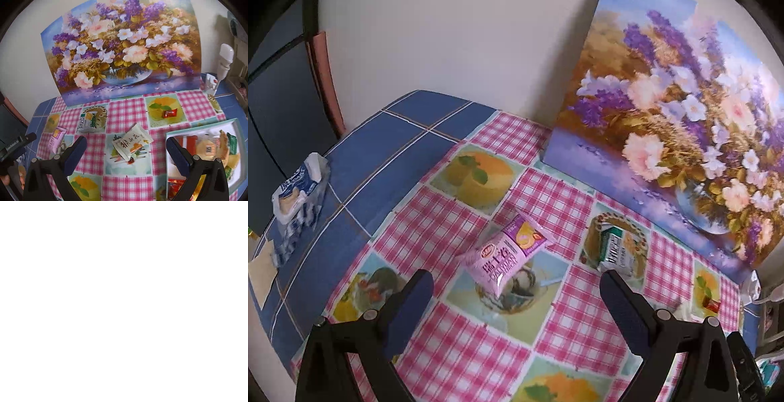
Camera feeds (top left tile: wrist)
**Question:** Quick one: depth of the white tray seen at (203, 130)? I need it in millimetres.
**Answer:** Close to 194 millimetres.

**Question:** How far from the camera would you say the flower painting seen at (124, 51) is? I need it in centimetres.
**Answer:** About 25.3 centimetres.

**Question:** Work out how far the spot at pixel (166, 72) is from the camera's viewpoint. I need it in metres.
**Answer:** 0.279 metres, roughly.

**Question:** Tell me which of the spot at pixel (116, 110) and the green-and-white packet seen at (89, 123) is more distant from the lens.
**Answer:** Probably the spot at pixel (116, 110).

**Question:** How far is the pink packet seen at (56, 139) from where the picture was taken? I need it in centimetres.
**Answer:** 26.2 centimetres.

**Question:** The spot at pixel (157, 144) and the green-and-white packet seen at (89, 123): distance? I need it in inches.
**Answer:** 8.2 inches or so.

